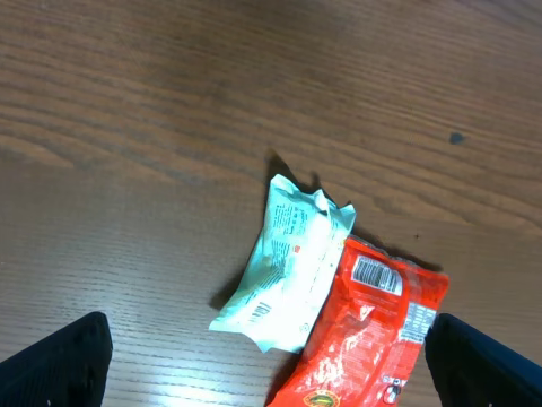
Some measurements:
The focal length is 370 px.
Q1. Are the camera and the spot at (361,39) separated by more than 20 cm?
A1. Yes.

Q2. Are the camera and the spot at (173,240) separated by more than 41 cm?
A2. No.

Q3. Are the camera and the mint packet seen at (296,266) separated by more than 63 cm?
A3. No.

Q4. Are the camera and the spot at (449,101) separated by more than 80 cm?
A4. No.

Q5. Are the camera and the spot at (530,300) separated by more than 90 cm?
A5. No.

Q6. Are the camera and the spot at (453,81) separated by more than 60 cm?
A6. No.

